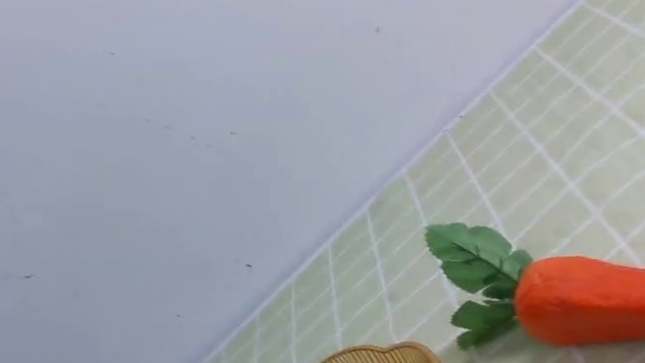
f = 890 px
Measured from the camera, pixel (23, 56) is 72.5 cm away.
Pixel (2, 310) sits 81.5 cm from the camera.
The distance between the camera and pixel (154, 149) comes out to 76.9 cm.
The difference in camera distance, pixel (224, 0) minus pixel (516, 349), is 26.3 cm.
Measured in 3D, the distance from pixel (2, 310) to pixel (328, 75) is 37.7 cm.
